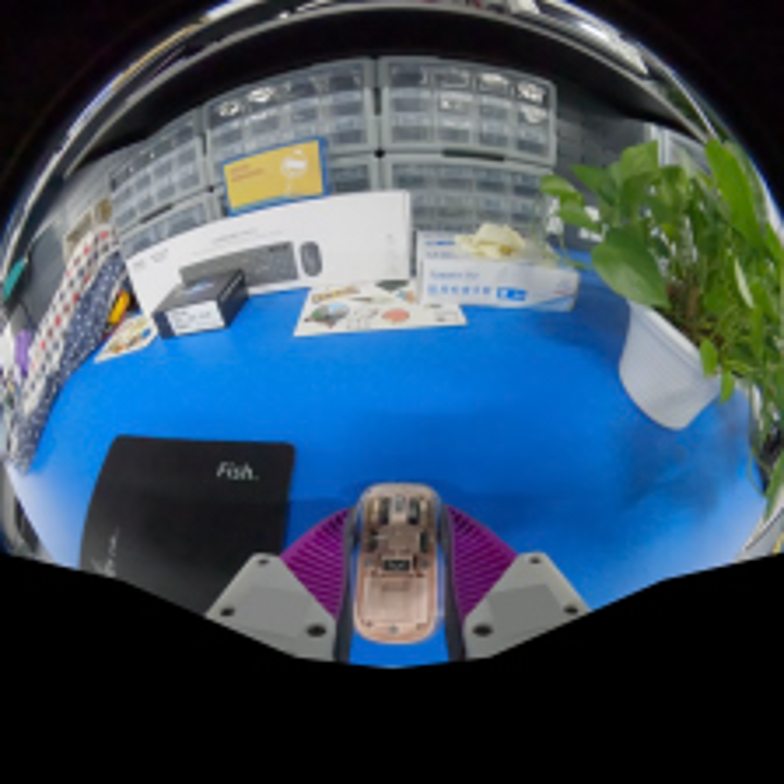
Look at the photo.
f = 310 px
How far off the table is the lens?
Roughly 204 mm.
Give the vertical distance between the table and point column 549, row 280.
Roughly 47 mm.
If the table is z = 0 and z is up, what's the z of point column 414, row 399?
Roughly 0 mm.
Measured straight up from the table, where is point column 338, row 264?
Roughly 37 mm.
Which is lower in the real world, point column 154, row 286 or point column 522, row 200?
Point column 154, row 286.
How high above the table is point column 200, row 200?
Roughly 188 mm.
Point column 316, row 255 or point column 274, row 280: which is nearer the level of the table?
Point column 274, row 280.
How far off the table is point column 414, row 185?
Roughly 144 mm.
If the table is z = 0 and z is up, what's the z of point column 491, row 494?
Roughly 0 mm.
